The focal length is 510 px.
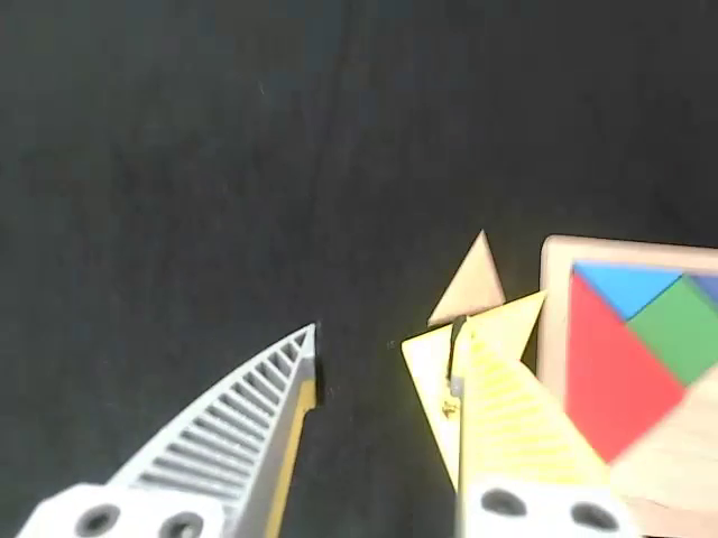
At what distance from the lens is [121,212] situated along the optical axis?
248 mm

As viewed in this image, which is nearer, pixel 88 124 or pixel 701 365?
pixel 701 365

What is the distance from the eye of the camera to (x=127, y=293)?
24.0 cm

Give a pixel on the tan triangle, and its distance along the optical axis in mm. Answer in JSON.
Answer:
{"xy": [471, 286], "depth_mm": 234}

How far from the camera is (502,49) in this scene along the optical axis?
0.259m

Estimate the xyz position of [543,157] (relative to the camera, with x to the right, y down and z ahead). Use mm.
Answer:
(94, -51, 246)

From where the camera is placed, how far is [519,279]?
0.234 metres

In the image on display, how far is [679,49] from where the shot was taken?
0.255 metres

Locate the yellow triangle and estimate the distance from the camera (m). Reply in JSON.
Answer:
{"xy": [429, 361], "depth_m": 0.222}

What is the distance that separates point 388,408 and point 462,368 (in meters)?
0.117

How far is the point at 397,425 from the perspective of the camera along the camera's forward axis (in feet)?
0.728

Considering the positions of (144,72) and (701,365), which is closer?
(701,365)

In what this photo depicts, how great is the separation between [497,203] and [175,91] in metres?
0.171

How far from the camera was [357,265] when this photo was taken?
23.8 cm

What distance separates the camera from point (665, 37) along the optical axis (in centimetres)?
25.6

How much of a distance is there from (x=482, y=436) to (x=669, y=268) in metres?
0.184

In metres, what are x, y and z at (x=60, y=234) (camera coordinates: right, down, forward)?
(-0.138, -0.014, 0.247)

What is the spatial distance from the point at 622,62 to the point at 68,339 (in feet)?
0.977
